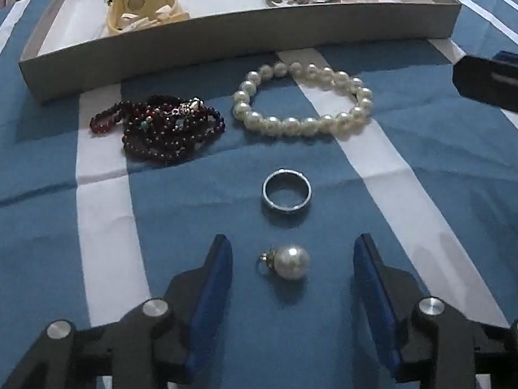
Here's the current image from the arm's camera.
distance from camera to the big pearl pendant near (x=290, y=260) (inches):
4.7
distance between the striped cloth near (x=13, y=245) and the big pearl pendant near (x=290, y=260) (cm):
13.0
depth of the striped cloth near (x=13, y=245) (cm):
11.3
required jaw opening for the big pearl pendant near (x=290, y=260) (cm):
1.5
